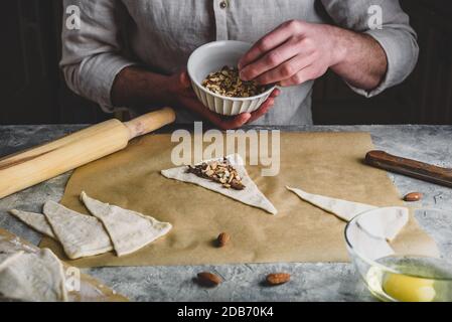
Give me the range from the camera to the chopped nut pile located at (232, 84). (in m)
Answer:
1.281 meters
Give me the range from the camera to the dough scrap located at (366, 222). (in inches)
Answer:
39.5 inches
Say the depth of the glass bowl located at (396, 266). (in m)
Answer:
0.992 meters
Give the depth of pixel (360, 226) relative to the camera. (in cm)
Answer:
99.5 centimeters
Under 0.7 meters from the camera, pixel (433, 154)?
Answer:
Nope
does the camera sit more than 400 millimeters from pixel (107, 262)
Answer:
Yep
